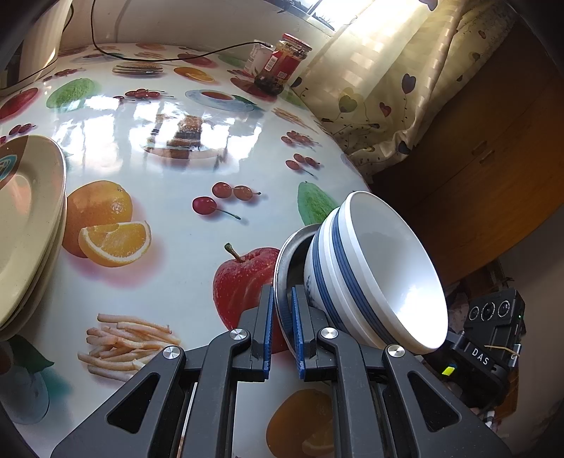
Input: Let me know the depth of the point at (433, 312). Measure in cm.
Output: 12.2 centimetres
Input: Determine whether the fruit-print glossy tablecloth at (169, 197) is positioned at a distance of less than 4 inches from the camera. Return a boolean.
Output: false
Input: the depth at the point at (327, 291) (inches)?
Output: 3.9 inches
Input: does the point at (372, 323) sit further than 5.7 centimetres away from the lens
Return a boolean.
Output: true
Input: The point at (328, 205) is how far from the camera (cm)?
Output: 26.0 centimetres
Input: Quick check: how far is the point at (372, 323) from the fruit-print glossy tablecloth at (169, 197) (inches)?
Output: 6.3 inches
